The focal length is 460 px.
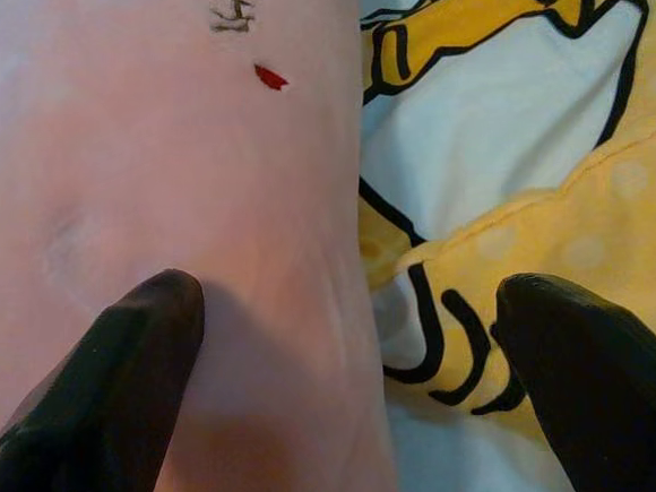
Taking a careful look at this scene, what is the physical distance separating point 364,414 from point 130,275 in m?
0.068

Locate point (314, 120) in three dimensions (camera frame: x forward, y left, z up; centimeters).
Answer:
(14.9, 0.4, 4.1)

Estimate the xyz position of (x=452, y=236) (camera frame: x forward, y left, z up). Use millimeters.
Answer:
(163, -44, 3)

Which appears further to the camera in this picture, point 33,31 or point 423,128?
point 423,128

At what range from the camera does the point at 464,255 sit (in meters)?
0.158

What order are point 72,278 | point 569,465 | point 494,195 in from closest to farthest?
point 569,465
point 72,278
point 494,195

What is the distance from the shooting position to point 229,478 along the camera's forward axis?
0.321 feet

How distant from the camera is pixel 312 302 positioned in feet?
0.387

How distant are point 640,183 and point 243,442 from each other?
0.455ft

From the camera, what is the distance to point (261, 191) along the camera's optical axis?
11.7 centimetres

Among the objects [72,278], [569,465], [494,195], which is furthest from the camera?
[494,195]

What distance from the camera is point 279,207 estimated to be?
0.119m

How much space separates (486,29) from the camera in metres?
0.208

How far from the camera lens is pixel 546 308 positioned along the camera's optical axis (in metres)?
0.088

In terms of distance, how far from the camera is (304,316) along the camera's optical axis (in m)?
0.115

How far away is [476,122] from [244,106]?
104 mm

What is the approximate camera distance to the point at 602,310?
0.078m

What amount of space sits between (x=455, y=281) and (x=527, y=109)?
79mm

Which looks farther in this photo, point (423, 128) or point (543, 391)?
point (423, 128)

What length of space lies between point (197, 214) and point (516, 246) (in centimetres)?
10.4

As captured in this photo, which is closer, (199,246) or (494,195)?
(199,246)

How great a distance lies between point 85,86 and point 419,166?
0.403ft

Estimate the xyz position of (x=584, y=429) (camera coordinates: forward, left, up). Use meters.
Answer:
(0.078, -0.043, -0.030)
